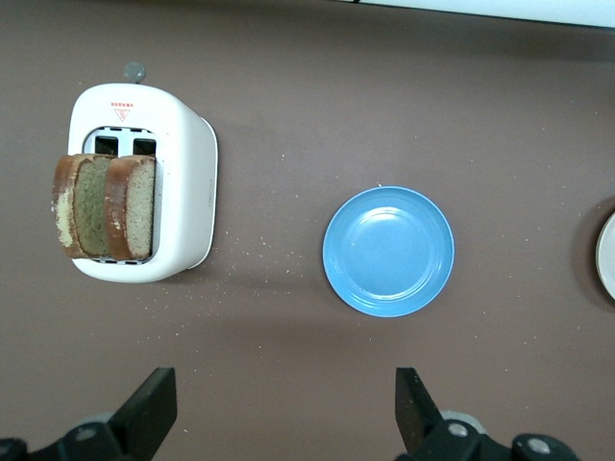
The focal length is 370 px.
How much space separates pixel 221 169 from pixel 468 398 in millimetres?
539

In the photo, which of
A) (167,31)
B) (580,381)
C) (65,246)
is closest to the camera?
(65,246)

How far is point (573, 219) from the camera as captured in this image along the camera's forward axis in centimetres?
59.0

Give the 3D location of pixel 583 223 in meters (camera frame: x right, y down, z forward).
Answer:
(0.438, -0.018, 0.591)

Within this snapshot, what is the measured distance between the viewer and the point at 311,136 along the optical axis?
0.567 metres

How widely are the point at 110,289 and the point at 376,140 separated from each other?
18.44 inches

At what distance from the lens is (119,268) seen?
0.409 metres

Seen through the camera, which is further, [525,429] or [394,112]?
[525,429]

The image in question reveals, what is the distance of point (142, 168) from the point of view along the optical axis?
0.369 meters

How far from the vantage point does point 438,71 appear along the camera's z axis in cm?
56.7

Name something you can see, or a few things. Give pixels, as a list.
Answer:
- beige plate (607,255)

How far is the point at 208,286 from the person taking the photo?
576mm

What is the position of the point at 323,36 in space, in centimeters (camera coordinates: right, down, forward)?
(1.9, -29.9, 55.7)

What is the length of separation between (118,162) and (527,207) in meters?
0.576

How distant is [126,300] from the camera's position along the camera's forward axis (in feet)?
1.880

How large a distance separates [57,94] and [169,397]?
58.2 centimetres

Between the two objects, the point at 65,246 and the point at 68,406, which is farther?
the point at 68,406

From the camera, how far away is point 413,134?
0.572m
